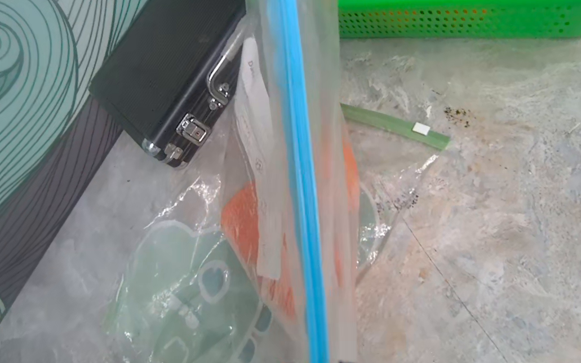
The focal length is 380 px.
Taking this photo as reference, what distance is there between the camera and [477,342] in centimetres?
28.3

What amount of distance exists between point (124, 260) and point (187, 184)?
12.9cm

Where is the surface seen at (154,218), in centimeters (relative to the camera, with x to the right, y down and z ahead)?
(-17.5, 4.4, 51.1)

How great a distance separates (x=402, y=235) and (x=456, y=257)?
0.047 meters

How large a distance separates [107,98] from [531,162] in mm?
508

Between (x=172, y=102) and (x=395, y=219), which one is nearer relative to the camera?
(x=395, y=219)

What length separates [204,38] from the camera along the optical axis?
1.517 ft

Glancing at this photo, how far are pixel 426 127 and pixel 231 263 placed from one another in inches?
9.52

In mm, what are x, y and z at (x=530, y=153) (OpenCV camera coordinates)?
(195, -21, 293)

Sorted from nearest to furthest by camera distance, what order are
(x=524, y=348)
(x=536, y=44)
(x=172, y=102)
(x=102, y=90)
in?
(x=524, y=348) < (x=536, y=44) < (x=172, y=102) < (x=102, y=90)

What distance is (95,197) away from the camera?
59.5 cm

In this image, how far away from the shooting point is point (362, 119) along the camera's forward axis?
385mm

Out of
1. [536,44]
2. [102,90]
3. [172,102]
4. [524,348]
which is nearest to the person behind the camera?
[524,348]

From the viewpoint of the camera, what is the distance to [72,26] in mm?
531

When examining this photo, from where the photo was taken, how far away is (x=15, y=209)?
1.949 ft

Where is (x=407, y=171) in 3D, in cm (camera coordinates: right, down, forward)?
(10.9, -0.9, 34.4)

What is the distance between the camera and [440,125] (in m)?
0.339

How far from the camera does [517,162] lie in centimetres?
29.6

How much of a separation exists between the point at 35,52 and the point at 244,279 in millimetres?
403

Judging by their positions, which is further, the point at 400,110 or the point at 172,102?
the point at 172,102

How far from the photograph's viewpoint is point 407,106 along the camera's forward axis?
362mm

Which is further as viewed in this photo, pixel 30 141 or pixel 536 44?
pixel 30 141
